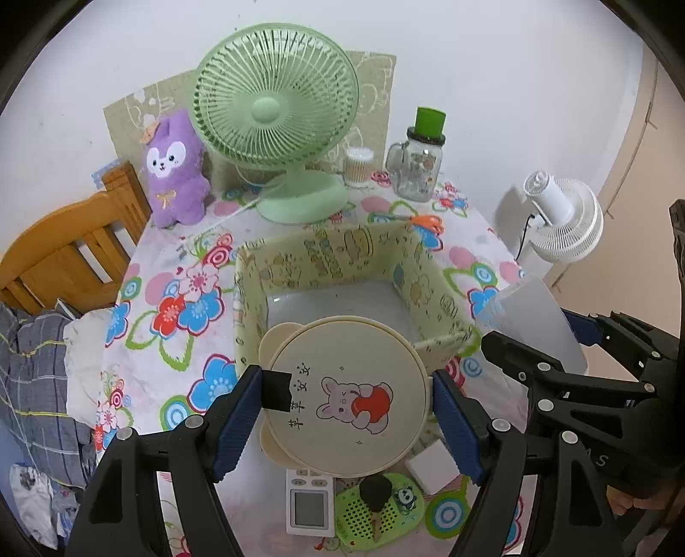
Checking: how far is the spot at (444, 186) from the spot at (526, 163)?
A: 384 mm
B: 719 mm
A
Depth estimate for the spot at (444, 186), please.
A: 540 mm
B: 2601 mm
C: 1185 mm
A
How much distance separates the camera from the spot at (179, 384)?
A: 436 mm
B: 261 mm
B
